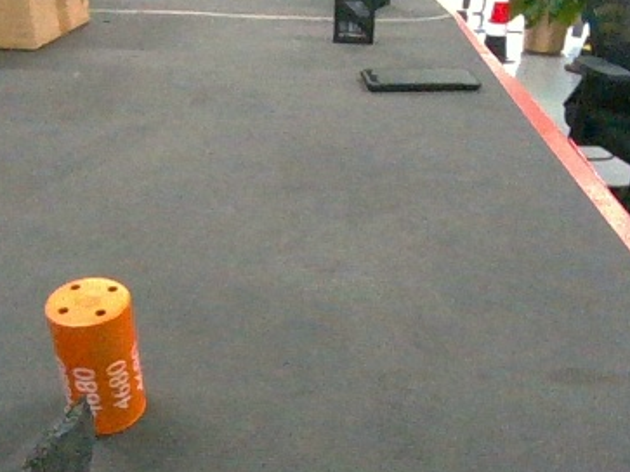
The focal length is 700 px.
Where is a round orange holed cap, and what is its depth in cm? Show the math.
Position in the image: (87, 311)
Edge pixels: (84, 278), (106, 433)
Size in the image = sqrt((106 - 84)^2 + (433 - 278)^2) = 157 px
Real size ≈ 9.0 cm
Distance = focal length * real size / size in the image = 700 * 9.0 / 157 = 40.1 cm
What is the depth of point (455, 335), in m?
0.496
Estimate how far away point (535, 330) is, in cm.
50.6
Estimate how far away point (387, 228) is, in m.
0.643
